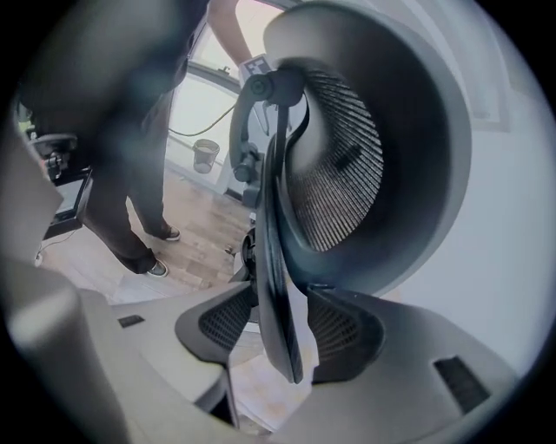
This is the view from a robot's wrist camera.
Is the spot at pixel column 218, row 233 further away from the camera than the spot at pixel column 176, row 244?
yes
So how far away from us is the spot at pixel column 174, row 156 in this picture, in millimeters? Number only.
1041
From where this photo was taken, how far away is the spot at pixel column 195, row 240, in millimeters? Number only.
931
What's the camera depth reading for the spot at pixel column 176, row 120, in millimeters? Number only.
1001
How much distance separates the camera from the spot at pixel column 173, row 138, in millimeters? Number only.
1108
